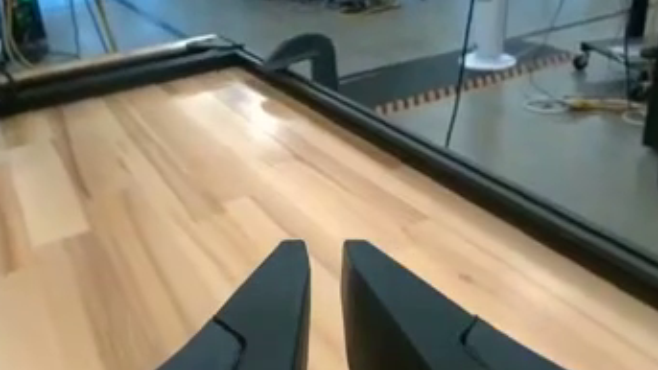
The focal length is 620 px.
Checking point (x=258, y=250) against point (x=655, y=169), the one with less depth is point (x=258, y=250).
Checking point (x=236, y=163) against point (x=190, y=23), the one with less depth is point (x=236, y=163).
Checking point (x=417, y=68) against point (x=401, y=275), the one with less depth is point (x=401, y=275).
Point (x=522, y=45) appears at a camera distance of three hundred seventy-three centimetres.
